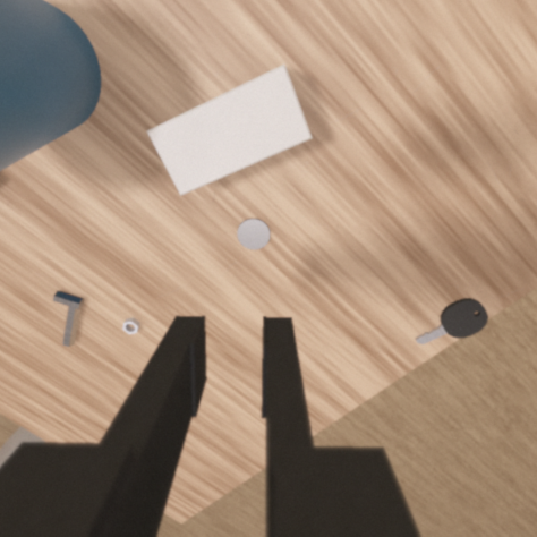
Which do the jaws come closer to, the key located at (458, 321) or the block located at (231, 131)?

the block

Sighting down the gripper, is the coin within 1 cm of that line?

no

Is the hex key located at (71, 315) leftward or rightward of the gripper?

left

